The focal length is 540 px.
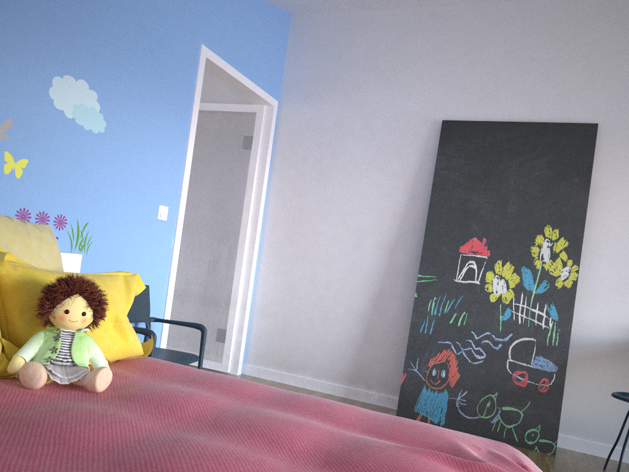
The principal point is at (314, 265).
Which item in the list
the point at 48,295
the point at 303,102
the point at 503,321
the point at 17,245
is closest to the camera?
the point at 48,295

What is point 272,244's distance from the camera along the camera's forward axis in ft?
13.8

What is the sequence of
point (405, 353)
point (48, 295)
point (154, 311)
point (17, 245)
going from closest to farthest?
point (48, 295) → point (17, 245) → point (154, 311) → point (405, 353)

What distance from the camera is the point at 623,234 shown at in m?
3.30

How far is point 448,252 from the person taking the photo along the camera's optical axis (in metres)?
3.57

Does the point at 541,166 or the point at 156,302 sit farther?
the point at 541,166

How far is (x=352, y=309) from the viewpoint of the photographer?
3.92 meters

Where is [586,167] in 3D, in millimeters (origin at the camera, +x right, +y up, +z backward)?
(1669, 604, -3340)

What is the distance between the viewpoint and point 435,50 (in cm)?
380

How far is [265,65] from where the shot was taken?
3977mm

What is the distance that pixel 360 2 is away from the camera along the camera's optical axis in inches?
150

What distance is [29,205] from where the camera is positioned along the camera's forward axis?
233cm

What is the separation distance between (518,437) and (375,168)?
201cm

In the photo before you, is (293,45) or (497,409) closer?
(497,409)

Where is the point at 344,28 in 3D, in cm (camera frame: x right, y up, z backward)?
(23, 177, -407)

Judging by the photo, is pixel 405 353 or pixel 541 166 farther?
pixel 405 353

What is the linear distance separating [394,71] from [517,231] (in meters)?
1.45

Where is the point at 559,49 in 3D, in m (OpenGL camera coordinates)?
(1.58, 1.39, -3.49)

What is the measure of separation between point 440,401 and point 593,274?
1.23m

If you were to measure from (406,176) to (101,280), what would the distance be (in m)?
2.46

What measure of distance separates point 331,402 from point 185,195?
195cm

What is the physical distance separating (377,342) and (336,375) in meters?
0.39

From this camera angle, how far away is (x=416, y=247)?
377 cm
